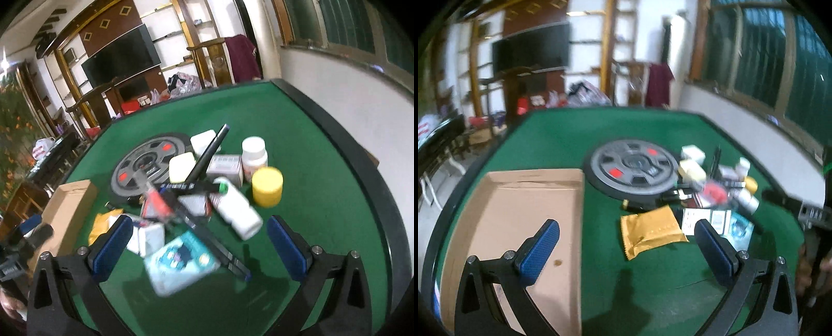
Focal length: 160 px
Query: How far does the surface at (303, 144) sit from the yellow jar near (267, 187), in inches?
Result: 5.8 in.
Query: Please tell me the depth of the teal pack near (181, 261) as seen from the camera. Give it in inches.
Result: 6.0 in.
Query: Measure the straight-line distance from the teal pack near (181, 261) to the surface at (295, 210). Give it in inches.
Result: 5.9 in.
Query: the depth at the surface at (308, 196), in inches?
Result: 6.9 in.
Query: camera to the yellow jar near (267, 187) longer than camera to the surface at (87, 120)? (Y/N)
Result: N.
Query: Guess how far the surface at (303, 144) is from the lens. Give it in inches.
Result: 9.6 in.
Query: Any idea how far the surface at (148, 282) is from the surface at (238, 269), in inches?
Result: 4.4 in.
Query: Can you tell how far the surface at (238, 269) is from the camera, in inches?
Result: 5.3 in.
